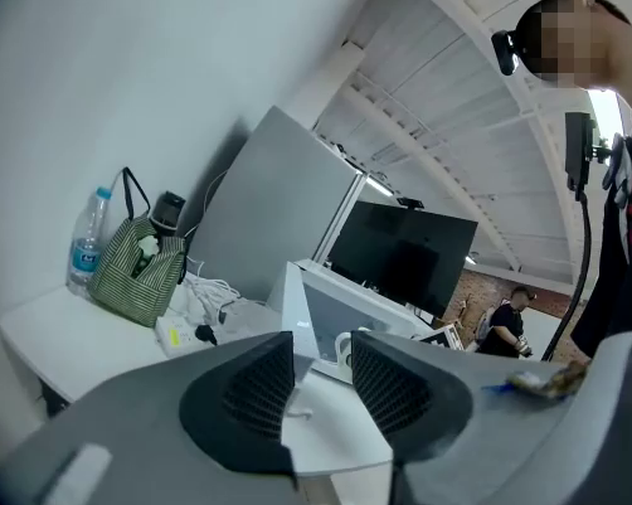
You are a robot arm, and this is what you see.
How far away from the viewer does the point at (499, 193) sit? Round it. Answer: Around 1.9 metres.
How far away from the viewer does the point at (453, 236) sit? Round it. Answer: Around 1.1 metres.
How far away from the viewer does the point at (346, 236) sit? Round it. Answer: Around 1.9 metres.
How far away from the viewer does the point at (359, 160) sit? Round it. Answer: Around 3.4 metres.
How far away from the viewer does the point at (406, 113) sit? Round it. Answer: Around 1.8 metres.
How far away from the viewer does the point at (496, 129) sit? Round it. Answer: Around 1.2 metres.
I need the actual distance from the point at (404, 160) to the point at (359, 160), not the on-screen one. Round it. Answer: 1.2 metres or so.
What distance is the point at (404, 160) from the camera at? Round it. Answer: The point at (404, 160) sits about 2.4 metres away.
